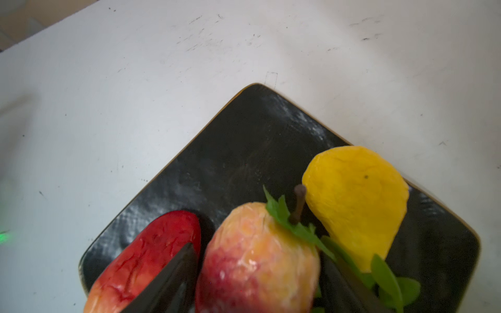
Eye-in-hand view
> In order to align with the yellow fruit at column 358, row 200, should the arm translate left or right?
Right, I think.
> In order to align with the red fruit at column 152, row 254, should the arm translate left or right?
Left, I think.
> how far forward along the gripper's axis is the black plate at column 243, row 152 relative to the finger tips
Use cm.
Approximately 7.4 cm.
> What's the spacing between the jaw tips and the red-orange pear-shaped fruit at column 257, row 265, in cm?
Around 2.3 cm to the red-orange pear-shaped fruit at column 257, row 265.
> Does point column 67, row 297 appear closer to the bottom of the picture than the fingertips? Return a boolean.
True.
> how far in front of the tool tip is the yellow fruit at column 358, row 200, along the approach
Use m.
Around 0.006 m to go.
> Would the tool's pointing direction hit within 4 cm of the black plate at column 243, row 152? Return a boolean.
True
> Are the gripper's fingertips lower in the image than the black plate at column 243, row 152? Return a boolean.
True.
